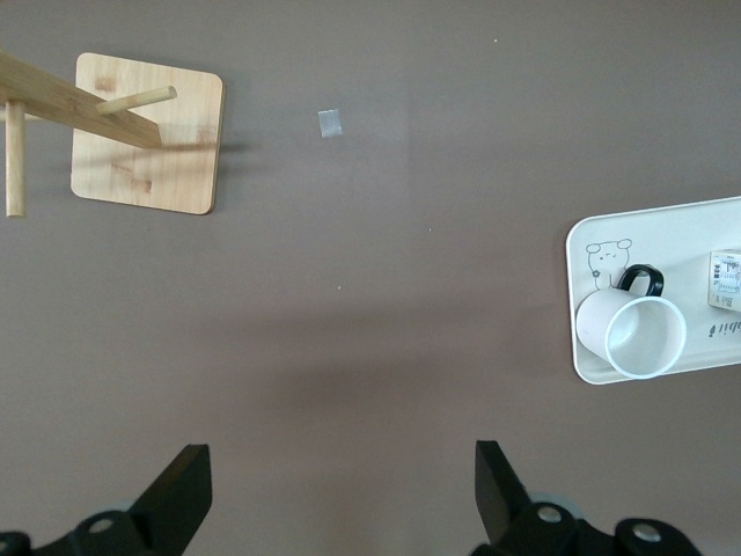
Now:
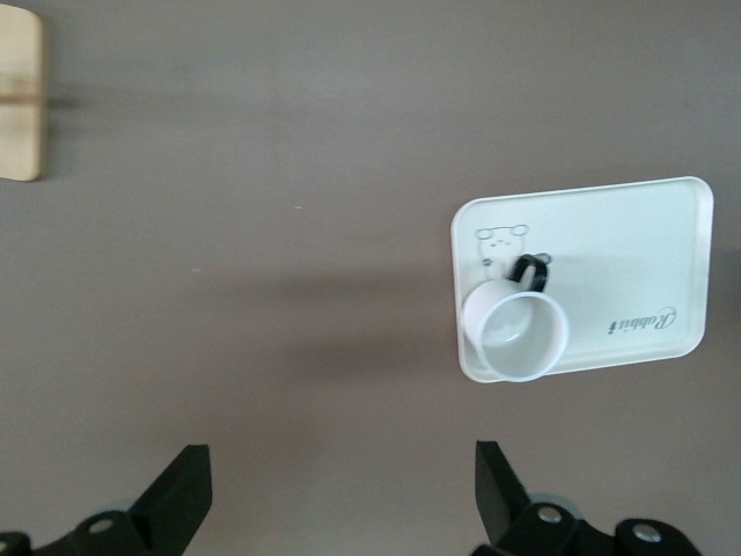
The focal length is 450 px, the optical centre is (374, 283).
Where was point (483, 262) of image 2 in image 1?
[593, 273]
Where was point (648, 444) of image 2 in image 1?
out of view
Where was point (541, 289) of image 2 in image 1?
[659, 294]
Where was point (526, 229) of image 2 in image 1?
[630, 243]
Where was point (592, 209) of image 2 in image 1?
[691, 222]
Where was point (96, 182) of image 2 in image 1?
[257, 213]
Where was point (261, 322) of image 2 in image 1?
[395, 333]
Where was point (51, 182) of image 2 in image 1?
[220, 214]
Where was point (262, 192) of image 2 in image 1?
[399, 217]
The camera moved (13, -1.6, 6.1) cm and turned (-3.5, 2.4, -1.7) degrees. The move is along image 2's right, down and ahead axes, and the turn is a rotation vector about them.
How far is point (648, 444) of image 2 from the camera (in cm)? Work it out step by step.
In image 1: out of view, so can't triangulate
Depth by eye ≈ 58.7 cm
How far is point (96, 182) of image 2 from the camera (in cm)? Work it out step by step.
In image 1: (257, 213)
Lens distortion: small
Corrected for the turn = (257, 213) rotated by (3.5, -2.4, 1.7) degrees = (238, 180)
Disparity in x = 238 - 96 = 142 px
Pixels from centre = 238 - 374 = -136 px
Depth = (focal length * move right - pixels from centre * move ahead) / disparity = (450 * 13 - (-136) * 6.1) / 142 = (5850 - (-829.6)) / 142 = 6679.6 / 142 = 47.0 cm
